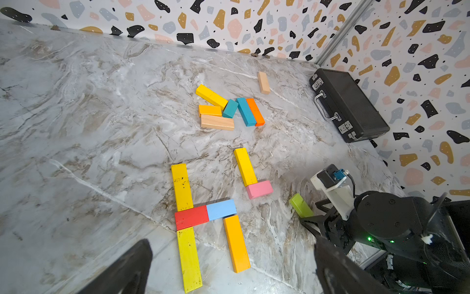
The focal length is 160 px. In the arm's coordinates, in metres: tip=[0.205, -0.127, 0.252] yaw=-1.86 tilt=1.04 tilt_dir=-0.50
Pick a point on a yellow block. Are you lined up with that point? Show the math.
Yellow block: pixel (239, 254)
Where the gripper would land if lowered straight down: (187, 253)
Offset right in the picture ≈ 0.095 m
Offset up in the picture ≈ -0.003 m
Picture right, in the arm's axes = (cos(yaw), sin(yaw)) = (cos(-1.86), sin(-1.86)) = (-0.285, -0.958)
Picture up, in the arm's axes = (-sin(yaw), cos(yaw)) = (0.958, -0.285)
Move = offset right × picture right + offset up × picture up = 0.095 × (-0.285, -0.958) + (-0.003) × (0.958, -0.285) = (-0.030, -0.090) m
New position = tip + move = (0.205, -0.127) + (-0.030, -0.090) = (0.175, -0.217) m
Distance to move = √((-0.030)² + (-0.090)²) = 0.095 m
Lined up (within 0.02 m)? 0.095 ≥ 0.02, so no
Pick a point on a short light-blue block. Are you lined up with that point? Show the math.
Short light-blue block: pixel (221, 209)
Where the gripper would land if lowered straight down: (187, 253)
Offset right in the picture ≈ 0.058 m
Offset up in the picture ≈ 0.071 m
Picture right, in the arm's axes = (cos(yaw), sin(yaw)) = (cos(-1.86), sin(-1.86)) = (-0.285, -0.958)
Picture up, in the arm's axes = (-sin(yaw), cos(yaw)) = (0.958, -0.285)
Move = offset right × picture right + offset up × picture up = 0.058 × (-0.285, -0.958) + 0.071 × (0.958, -0.285) = (0.051, -0.076) m
New position = tip + move = (0.205, -0.127) + (0.051, -0.076) = (0.256, -0.203) m
Distance to move = √(0.051² + (-0.076)²) = 0.092 m
Lined up (within 0.02 m)? 0.092 ≥ 0.02, so no
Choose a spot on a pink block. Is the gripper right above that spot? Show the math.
Pink block: pixel (260, 189)
Where the gripper would land if lowered straight down: (187, 253)
Offset right in the picture ≈ 0.151 m
Offset up in the picture ≈ 0.120 m
Picture right, in the arm's axes = (cos(yaw), sin(yaw)) = (cos(-1.86), sin(-1.86)) = (-0.285, -0.958)
Picture up, in the arm's axes = (-sin(yaw), cos(yaw)) = (0.958, -0.285)
Move = offset right × picture right + offset up × picture up = 0.151 × (-0.285, -0.958) + 0.120 × (0.958, -0.285) = (0.072, -0.179) m
New position = tip + move = (0.205, -0.127) + (0.072, -0.179) = (0.277, -0.306) m
Distance to move = √(0.072² + (-0.179)²) = 0.193 m
Lined up (within 0.02 m)? 0.193 ≥ 0.02, so no
